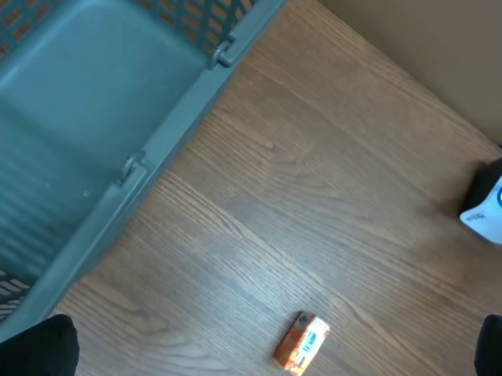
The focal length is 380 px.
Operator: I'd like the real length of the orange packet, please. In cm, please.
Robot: 7 centimetres
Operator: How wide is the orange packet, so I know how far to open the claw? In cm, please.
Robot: 4 centimetres
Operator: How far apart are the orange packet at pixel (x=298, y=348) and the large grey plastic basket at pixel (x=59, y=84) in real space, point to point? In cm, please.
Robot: 45 centimetres
